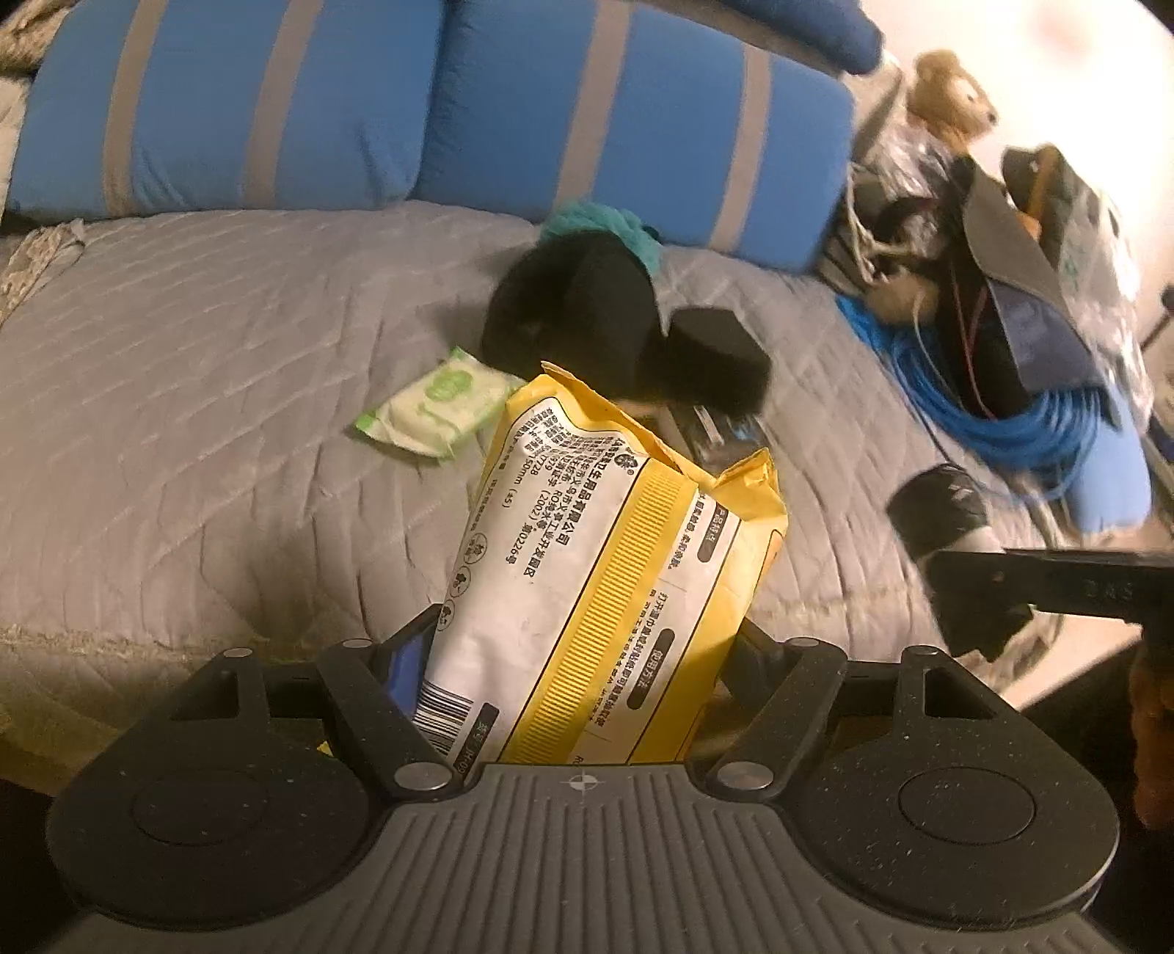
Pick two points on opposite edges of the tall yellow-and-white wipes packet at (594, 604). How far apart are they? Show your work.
True size ~ 6.6 cm
Edge pixels: (458, 550), (726, 657)
Size in pixels = sqrt((726 - 458)**2 + (657 - 550)**2) = 289 px
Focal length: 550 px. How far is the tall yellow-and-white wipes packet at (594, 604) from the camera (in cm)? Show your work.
Depth = focal length * true size / size in pixels = 550 * 6.6 / 289 = 12.6 cm
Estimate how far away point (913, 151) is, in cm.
64.5
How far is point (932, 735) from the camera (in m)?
0.060
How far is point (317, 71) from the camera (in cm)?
43.0
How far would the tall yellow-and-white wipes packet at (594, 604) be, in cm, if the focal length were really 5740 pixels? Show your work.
Depth = focal length * true size / size in pixels = 5740 * 6.6 / 289 = 131.1 cm
